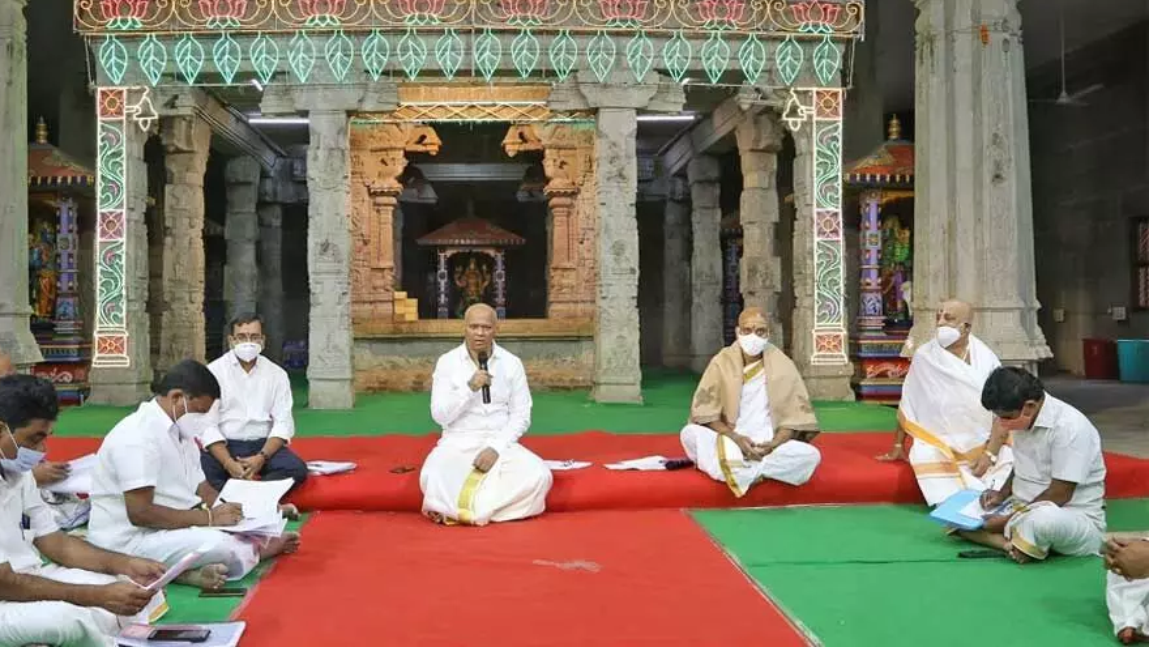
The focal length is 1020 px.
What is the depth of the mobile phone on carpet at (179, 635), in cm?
389.8
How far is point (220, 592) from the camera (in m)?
4.660
